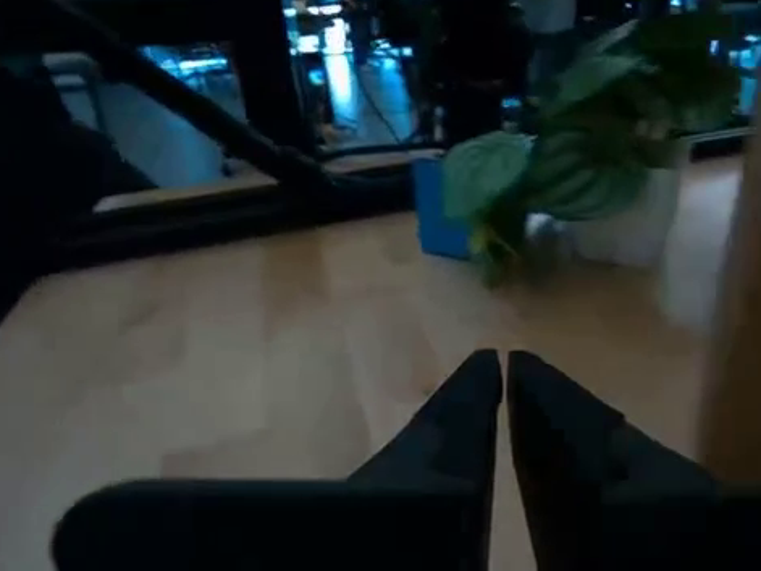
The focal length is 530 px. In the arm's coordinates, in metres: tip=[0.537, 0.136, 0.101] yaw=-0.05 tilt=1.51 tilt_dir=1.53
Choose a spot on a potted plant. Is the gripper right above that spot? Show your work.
Potted plant: at (601, 167)
Going straight down, the gripper lands: below the image
Error right in the image: about 0.075 m
Error up in the image: about 0.212 m
Image right, in the arm's axes = (cos(yaw), sin(yaw)) = (cos(-0.05), sin(-0.05)) = (0.999, -0.050)
Image up, in the arm's axes = (-sin(yaw), cos(yaw)) = (0.050, 0.999)
Move = error right * image right + error up * image up = 0.075 * (0.999, -0.050) + 0.212 * (0.050, 0.999) = (0.086, 0.208) m
Goal = tip + move = (0.537, 0.136) + (0.086, 0.208) = (0.623, 0.344) m
Length of the move = sqrt(0.086^2 + 0.208^2) = 0.225 m
Lined up (within 0.02 m)? 0.225 >= 0.02, so no
